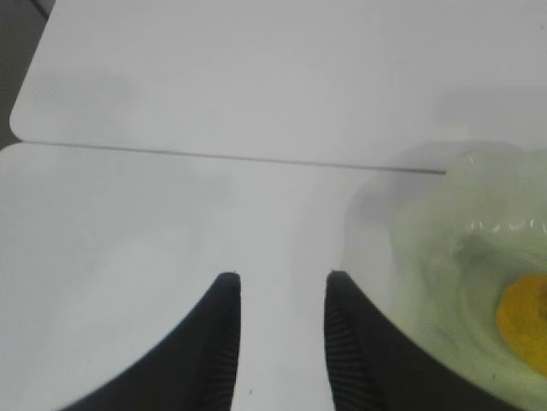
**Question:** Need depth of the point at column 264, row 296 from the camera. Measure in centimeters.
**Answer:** 32.7 centimeters

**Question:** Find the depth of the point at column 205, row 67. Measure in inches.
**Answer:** 16.3 inches

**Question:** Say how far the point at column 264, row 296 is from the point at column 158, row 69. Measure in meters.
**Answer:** 0.245 meters

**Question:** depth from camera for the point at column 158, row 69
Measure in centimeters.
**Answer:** 41.6 centimeters

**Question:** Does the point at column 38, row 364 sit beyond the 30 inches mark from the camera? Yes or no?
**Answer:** no

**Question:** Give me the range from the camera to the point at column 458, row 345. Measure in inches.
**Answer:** 11.9 inches

